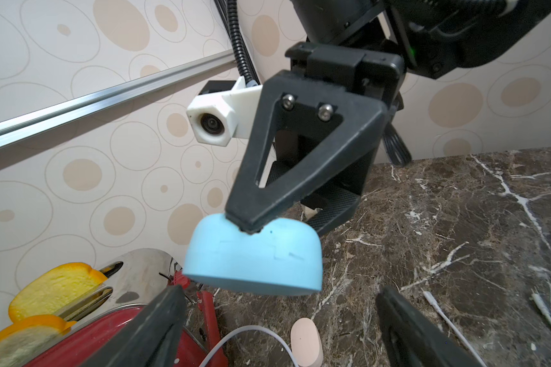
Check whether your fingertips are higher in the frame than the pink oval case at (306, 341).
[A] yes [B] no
[A]
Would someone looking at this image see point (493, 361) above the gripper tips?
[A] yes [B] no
[B]
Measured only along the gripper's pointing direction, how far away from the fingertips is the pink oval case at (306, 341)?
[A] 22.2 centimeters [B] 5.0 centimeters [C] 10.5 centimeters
[C]
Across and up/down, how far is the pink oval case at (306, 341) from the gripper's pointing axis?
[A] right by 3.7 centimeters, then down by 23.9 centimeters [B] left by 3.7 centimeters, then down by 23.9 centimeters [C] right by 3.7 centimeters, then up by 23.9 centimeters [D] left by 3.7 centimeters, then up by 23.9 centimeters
[A]
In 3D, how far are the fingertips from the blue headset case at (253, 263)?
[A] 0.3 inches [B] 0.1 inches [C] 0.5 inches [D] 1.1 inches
[D]
